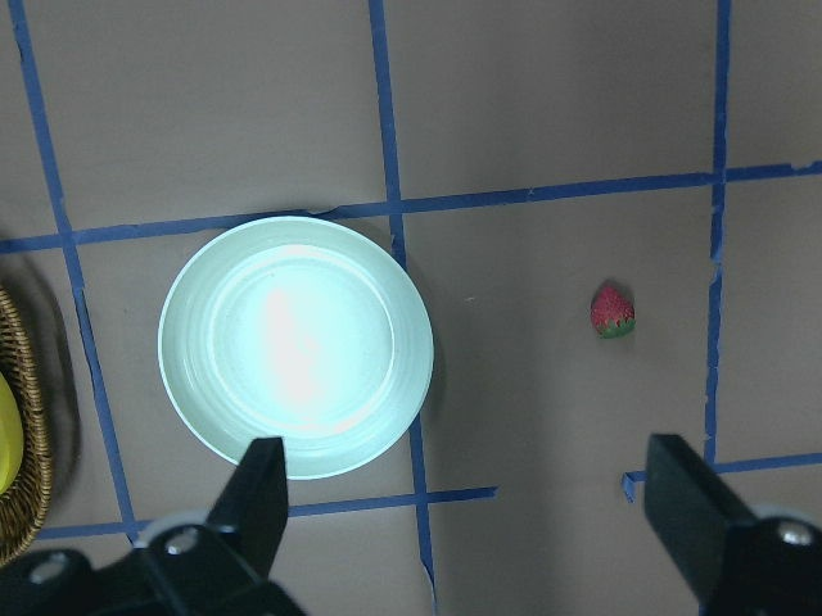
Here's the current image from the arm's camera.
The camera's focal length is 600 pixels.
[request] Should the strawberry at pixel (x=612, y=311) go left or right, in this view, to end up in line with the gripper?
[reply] left
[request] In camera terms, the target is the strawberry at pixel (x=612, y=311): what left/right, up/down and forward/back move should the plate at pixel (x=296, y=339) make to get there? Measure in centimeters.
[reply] right 23.5 centimeters, up 2.1 centimeters and back 1.3 centimeters
